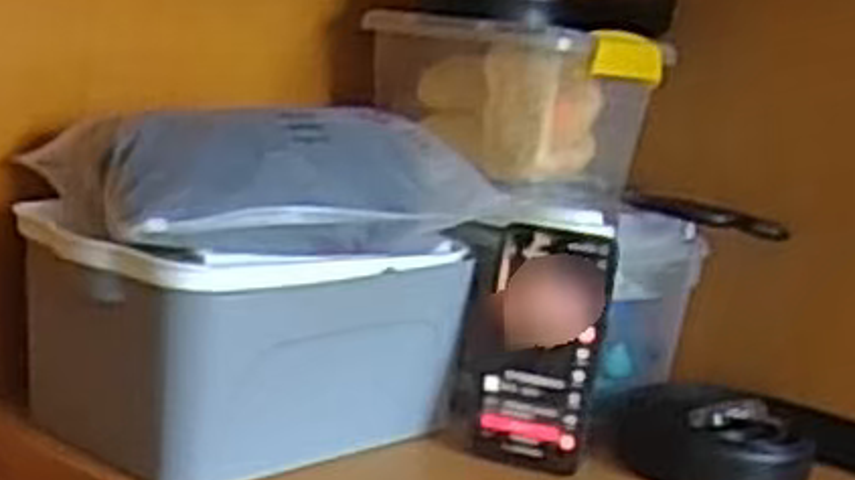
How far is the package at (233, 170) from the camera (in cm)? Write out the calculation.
Edges: (42, 179), (486, 179)
True size ~ 27.9 cm
Apparent size = 486 - 42 = 444 px
Focal length ~ 1400 px
Distance = focal length * true size / apparent size = 1400 * 27.9 / 444 = 88.0 cm
